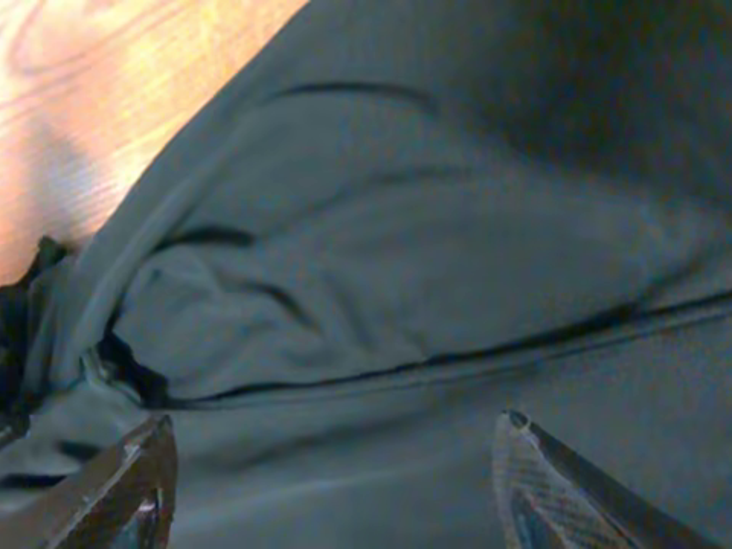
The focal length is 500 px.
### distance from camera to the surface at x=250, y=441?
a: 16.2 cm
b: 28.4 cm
b

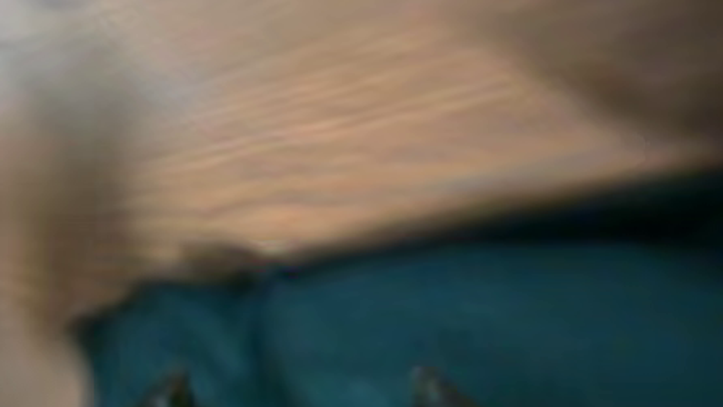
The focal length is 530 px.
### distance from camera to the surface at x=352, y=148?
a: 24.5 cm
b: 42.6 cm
a

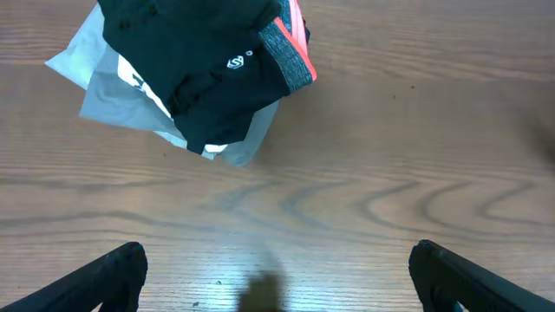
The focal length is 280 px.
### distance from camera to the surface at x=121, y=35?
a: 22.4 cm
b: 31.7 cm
b

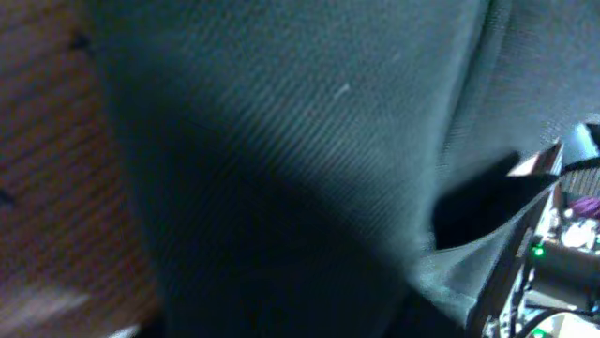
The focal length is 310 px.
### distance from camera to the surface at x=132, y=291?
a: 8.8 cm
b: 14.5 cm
a

